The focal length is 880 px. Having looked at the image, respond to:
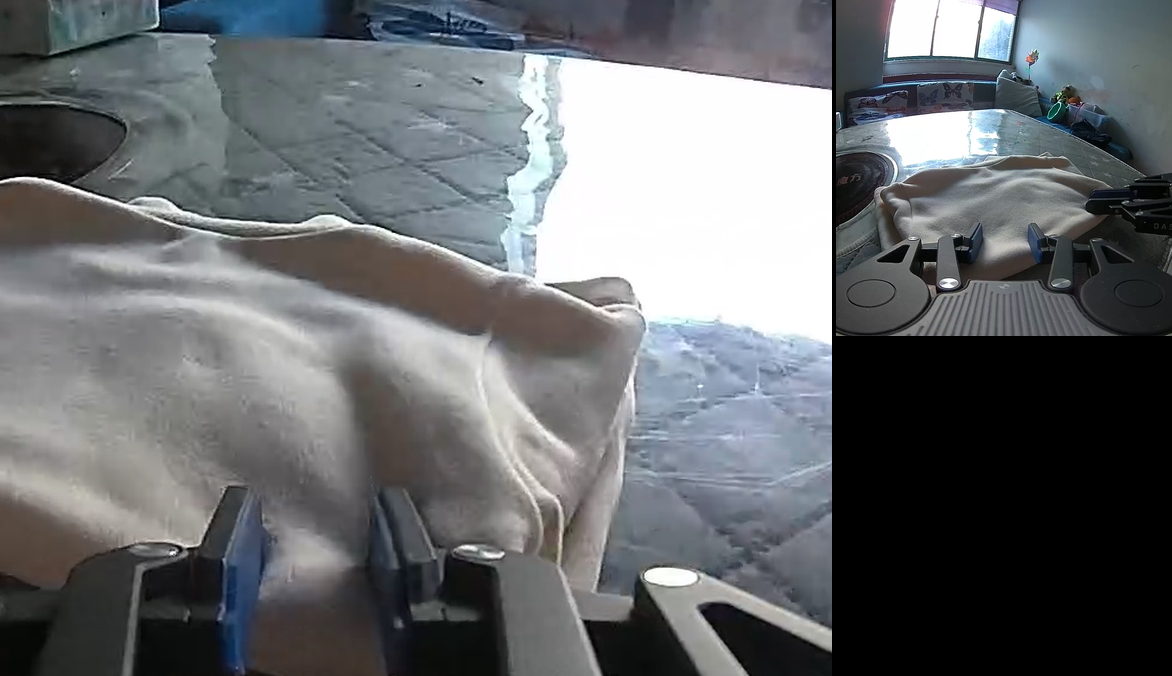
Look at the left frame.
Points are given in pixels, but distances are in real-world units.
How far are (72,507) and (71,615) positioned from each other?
8.4 cm

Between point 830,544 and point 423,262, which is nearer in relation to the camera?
point 830,544

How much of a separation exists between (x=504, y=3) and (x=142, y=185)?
62.54 inches

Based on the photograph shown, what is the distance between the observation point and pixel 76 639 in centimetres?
7.5

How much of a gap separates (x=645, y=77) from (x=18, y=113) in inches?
17.14

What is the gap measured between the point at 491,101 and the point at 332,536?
41.8cm

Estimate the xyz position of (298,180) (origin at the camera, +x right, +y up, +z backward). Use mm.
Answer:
(-54, 73, -402)

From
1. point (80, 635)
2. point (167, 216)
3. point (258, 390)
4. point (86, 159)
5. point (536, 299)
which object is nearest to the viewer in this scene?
point (80, 635)

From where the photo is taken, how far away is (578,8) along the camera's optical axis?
179.9 centimetres

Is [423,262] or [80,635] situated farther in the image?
[423,262]

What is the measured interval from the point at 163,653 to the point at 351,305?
165 millimetres

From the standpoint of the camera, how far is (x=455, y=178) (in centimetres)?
40.8

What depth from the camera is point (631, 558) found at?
0.634 feet

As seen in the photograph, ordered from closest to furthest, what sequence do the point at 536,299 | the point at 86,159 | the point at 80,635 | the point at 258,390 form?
the point at 80,635 → the point at 258,390 → the point at 536,299 → the point at 86,159

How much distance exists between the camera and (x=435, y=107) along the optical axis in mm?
517

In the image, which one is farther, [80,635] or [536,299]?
[536,299]

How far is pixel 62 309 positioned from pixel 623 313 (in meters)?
0.16

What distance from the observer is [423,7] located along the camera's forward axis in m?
1.81

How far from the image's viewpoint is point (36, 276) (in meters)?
0.26

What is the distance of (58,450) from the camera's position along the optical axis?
184mm

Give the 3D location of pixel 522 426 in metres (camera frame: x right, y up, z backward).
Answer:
(0.023, -0.019, -0.187)

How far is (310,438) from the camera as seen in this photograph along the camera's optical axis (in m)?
0.18

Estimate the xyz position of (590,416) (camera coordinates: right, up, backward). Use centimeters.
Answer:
(4.1, -1.8, -20.5)
